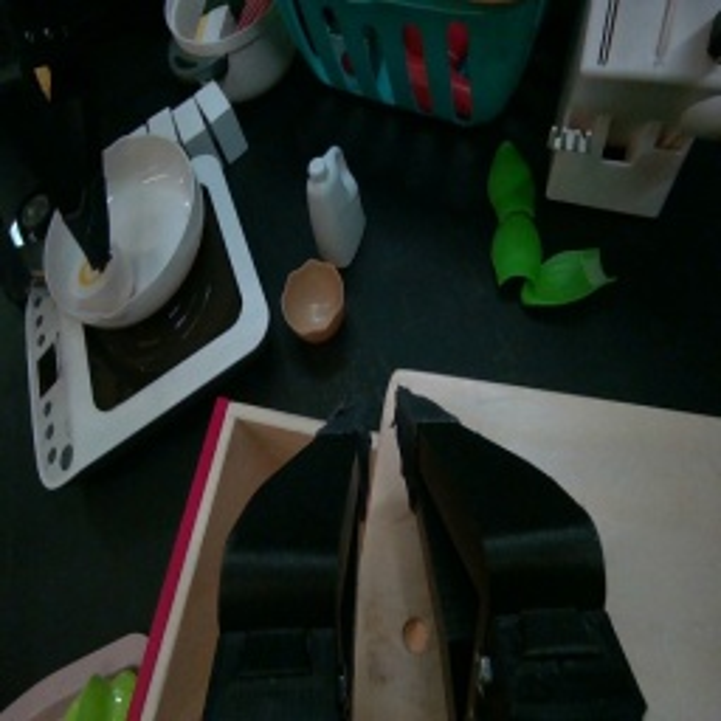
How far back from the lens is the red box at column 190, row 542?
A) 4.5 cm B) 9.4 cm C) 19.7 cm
C
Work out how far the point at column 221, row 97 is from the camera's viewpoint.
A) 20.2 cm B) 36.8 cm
B
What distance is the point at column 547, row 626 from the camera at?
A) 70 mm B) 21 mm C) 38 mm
A
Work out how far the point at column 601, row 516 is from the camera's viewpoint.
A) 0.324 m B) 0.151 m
B
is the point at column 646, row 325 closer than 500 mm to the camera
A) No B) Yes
B
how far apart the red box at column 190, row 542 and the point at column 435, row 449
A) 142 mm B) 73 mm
A
